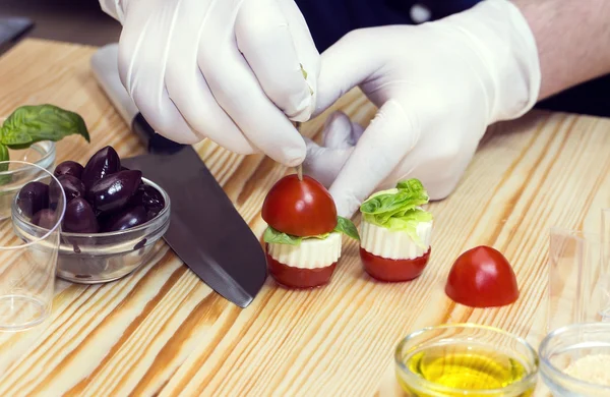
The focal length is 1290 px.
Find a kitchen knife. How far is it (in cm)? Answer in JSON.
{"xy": [191, 201], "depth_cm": 76.9}
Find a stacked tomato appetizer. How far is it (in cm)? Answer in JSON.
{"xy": [303, 232], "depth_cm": 69.4}
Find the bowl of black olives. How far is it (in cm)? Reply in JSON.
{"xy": [98, 218], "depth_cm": 69.2}
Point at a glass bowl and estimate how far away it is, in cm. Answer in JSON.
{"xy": [104, 247], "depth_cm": 68.9}
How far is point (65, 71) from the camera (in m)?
0.990
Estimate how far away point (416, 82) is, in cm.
80.3
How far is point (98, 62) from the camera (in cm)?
97.0
